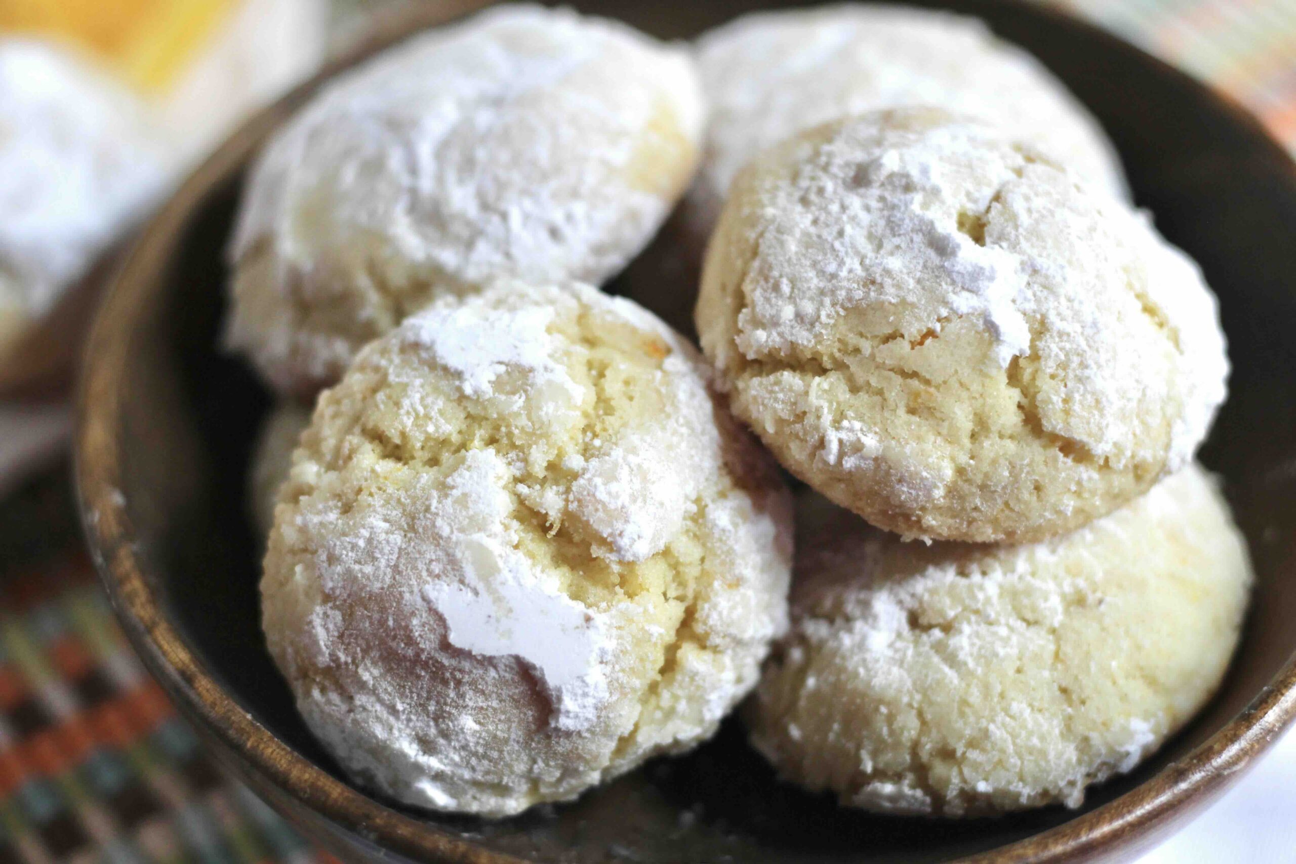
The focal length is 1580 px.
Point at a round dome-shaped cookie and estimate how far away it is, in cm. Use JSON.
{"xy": [522, 550], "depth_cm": 13.5}
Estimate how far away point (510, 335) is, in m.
0.141
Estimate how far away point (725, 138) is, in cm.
17.2
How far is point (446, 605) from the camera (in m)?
0.133
